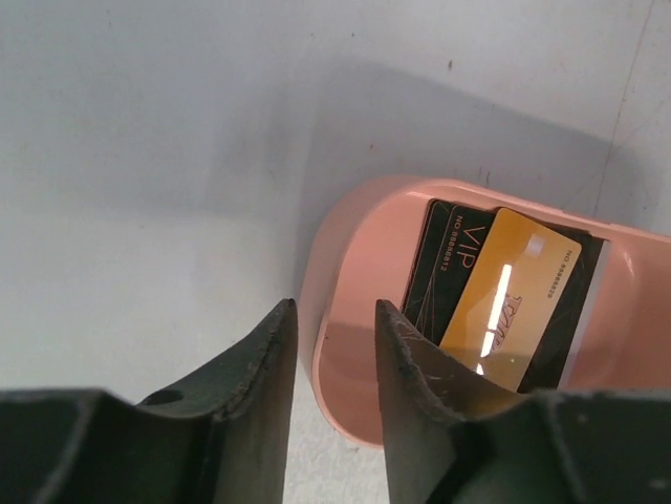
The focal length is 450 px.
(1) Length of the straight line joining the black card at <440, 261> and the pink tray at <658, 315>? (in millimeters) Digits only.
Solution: 122
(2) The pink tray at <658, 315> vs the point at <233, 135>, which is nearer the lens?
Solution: point at <233, 135>
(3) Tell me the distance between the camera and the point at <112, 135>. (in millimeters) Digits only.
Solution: 154
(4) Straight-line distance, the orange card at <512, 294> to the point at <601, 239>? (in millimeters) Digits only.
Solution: 57
